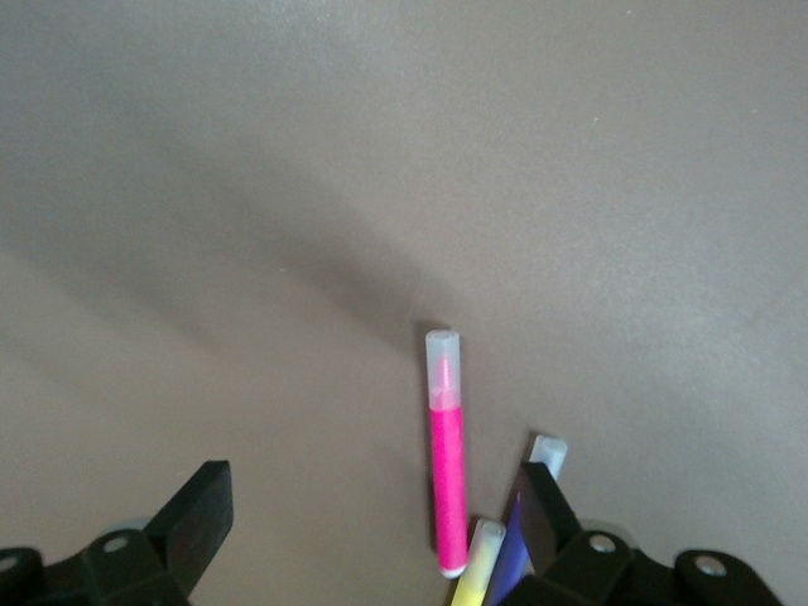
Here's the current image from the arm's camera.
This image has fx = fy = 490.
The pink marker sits 23.8 centimetres from the camera.
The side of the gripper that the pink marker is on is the right.
